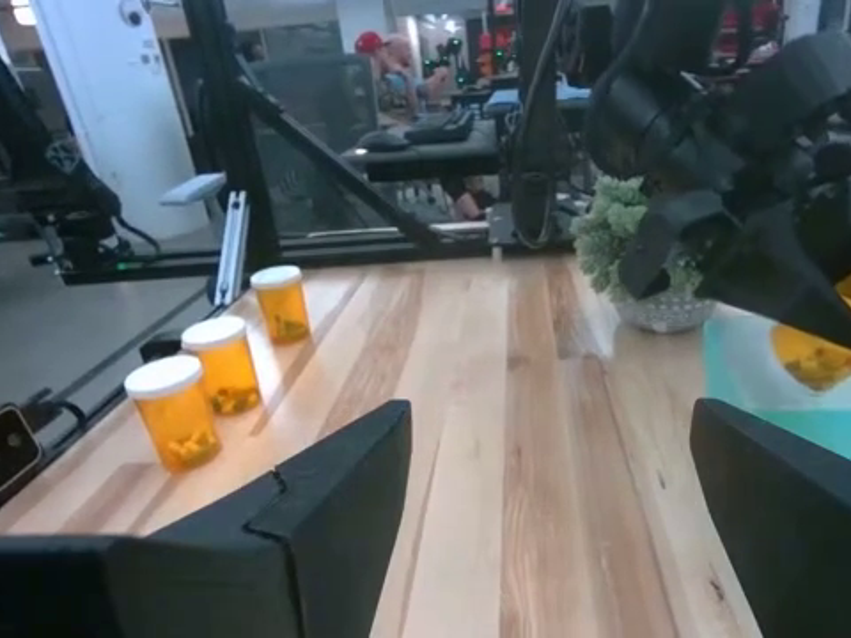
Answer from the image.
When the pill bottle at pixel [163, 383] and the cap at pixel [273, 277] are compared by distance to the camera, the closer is the pill bottle.
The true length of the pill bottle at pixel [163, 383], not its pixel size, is 7.4 cm.
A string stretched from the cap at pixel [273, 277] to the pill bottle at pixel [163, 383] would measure 21.1 cm.
